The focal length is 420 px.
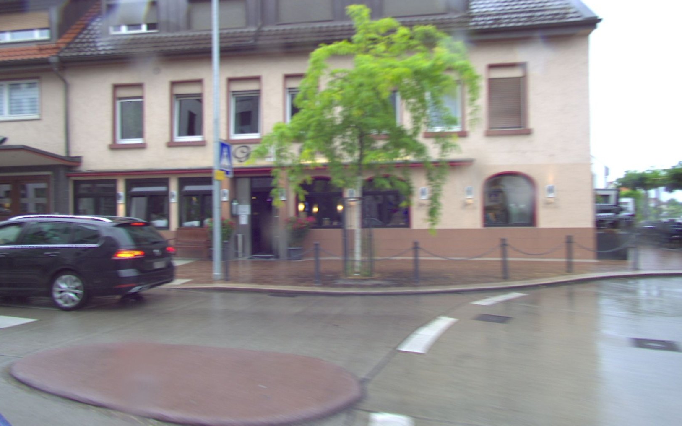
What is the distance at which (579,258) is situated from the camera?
12143mm

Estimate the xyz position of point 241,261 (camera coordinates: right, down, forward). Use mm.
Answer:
(-2966, 1396, 12327)

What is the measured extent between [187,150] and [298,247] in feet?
15.5

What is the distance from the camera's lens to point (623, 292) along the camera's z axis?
40.0 ft

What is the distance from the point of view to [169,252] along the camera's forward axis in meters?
7.04

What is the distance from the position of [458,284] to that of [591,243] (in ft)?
12.7

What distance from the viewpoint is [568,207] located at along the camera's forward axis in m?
12.4

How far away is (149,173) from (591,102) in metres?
13.4

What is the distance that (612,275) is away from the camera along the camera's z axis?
944 cm

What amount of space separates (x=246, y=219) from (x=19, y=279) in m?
7.52

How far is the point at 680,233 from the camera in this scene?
15680 millimetres

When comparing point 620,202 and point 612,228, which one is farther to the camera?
point 620,202

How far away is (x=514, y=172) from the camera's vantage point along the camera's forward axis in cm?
1266

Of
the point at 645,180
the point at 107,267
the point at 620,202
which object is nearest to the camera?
the point at 107,267

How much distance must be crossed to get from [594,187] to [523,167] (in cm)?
199

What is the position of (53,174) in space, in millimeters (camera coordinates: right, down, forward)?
(-9235, -1205, 12965)

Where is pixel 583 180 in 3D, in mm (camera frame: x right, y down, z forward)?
(6952, -896, 12395)

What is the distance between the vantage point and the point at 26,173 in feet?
43.1

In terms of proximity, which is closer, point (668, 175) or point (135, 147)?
point (135, 147)

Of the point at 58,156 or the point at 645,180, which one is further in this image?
the point at 645,180

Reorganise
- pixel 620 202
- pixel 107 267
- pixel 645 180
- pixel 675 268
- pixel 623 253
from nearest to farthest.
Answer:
pixel 107 267, pixel 675 268, pixel 623 253, pixel 645 180, pixel 620 202

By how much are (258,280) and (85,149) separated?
23.8 ft

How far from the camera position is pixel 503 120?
1266 cm
